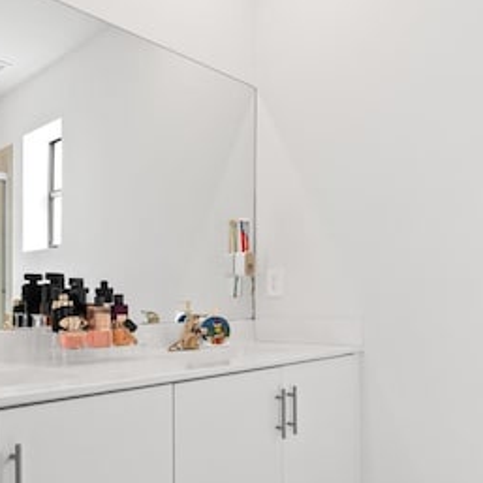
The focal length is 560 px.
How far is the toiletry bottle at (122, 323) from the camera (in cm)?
175.5
